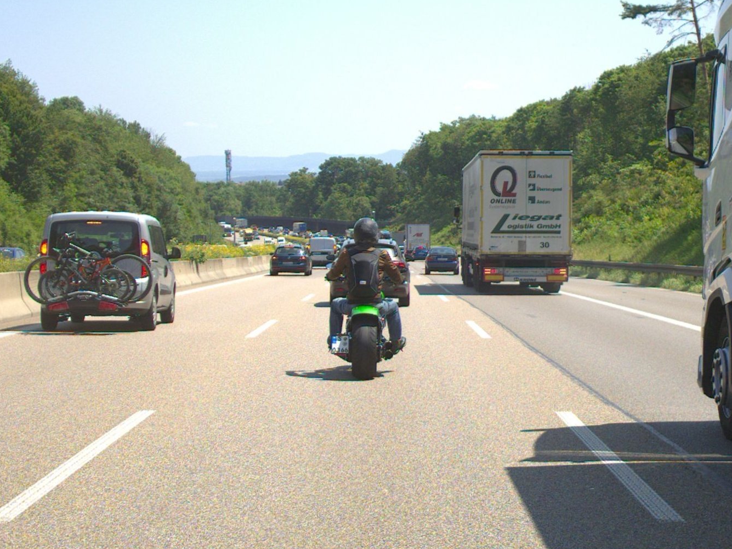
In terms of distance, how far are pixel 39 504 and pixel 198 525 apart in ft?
3.96

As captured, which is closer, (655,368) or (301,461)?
(301,461)

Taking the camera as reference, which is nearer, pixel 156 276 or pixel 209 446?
pixel 209 446

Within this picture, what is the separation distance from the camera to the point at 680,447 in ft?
43.7

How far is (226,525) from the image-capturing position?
9.69m

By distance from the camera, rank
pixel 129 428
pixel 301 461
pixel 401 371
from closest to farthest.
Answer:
pixel 301 461 → pixel 129 428 → pixel 401 371

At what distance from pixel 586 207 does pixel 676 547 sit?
42275mm

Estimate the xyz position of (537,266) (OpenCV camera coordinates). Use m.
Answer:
(4.71, -0.22, 51.61)

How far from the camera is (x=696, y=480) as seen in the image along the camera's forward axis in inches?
451

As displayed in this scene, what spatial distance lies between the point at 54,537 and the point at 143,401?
7.34 meters

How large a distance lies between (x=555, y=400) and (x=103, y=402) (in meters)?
4.06

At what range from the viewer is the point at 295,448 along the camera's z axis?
13.0 meters

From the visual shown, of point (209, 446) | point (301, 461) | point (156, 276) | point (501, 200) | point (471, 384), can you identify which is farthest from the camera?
point (501, 200)

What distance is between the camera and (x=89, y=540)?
9266mm

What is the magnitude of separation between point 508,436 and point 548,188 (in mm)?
37768

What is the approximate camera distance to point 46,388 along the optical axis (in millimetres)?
18036

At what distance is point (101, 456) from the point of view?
12613 millimetres

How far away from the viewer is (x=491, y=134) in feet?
168

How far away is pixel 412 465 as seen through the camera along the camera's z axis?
12177 mm

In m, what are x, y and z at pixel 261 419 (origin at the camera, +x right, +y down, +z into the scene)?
(-0.84, 1.16, 15.10)

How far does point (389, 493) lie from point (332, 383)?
8.02 m

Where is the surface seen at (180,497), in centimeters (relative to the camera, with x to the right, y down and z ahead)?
(-106, 126, 1075)

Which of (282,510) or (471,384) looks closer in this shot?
(282,510)
